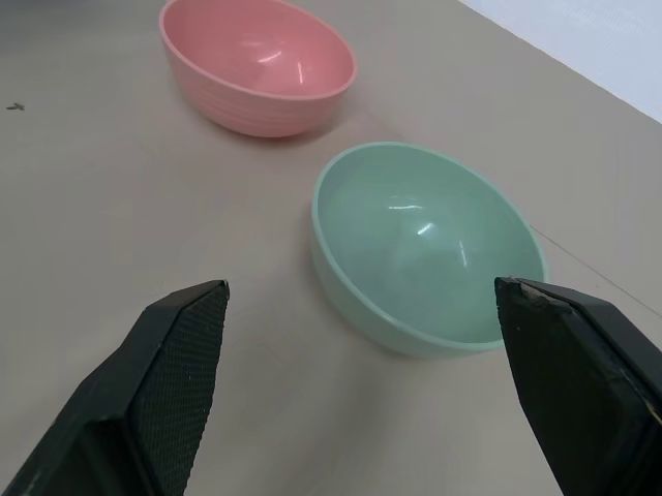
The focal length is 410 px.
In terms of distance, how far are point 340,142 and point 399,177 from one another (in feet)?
0.27

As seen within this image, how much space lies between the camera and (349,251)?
0.808 feet

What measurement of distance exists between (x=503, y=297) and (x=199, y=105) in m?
0.23

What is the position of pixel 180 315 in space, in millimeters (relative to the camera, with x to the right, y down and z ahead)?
(-26, 12, 74)

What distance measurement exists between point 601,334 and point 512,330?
24mm

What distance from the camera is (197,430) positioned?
7.9cm

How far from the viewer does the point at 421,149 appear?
252 millimetres

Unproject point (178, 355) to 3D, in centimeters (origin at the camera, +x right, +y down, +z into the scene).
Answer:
(-2.6, 1.9, 7.1)

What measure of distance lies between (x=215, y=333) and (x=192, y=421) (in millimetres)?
21

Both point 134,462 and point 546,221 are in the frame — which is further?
point 546,221

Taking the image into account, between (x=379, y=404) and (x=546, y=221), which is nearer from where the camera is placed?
(x=379, y=404)

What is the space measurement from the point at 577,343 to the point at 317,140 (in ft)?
0.88

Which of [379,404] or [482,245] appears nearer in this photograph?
[379,404]

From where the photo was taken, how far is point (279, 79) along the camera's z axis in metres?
0.33

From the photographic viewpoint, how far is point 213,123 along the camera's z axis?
29.1cm

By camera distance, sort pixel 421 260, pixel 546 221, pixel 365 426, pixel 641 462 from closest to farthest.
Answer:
pixel 641 462 < pixel 365 426 < pixel 421 260 < pixel 546 221

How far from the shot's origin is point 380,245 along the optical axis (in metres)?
0.26

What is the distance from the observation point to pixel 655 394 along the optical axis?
0.06 meters

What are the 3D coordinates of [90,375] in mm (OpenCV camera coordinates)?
(-37, 20, 63)

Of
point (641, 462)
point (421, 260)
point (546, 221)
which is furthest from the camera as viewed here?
point (546, 221)

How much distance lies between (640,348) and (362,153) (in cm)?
18.9

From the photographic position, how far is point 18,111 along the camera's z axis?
0.25 meters

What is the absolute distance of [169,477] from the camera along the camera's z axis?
0.216 feet
